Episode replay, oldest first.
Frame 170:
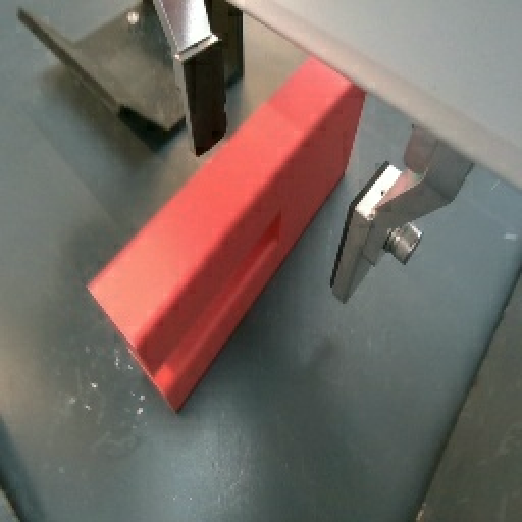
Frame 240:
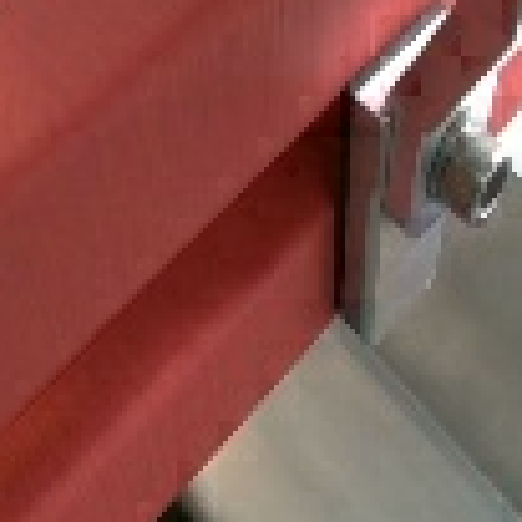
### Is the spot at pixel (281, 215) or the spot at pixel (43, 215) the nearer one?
spot at pixel (43, 215)

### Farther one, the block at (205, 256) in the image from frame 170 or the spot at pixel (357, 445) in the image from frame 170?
spot at pixel (357, 445) in the image from frame 170

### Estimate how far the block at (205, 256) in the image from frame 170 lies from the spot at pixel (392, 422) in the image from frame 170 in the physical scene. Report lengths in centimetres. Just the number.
10.5

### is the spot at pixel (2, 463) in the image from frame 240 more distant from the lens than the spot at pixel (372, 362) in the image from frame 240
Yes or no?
no

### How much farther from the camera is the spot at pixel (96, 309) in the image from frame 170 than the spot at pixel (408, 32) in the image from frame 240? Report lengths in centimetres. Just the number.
4.2

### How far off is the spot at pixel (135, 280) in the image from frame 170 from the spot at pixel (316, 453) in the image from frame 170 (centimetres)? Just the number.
9.6

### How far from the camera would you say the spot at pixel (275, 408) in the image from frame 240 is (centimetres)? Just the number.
42.0

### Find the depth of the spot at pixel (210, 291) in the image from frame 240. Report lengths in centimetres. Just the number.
12.2

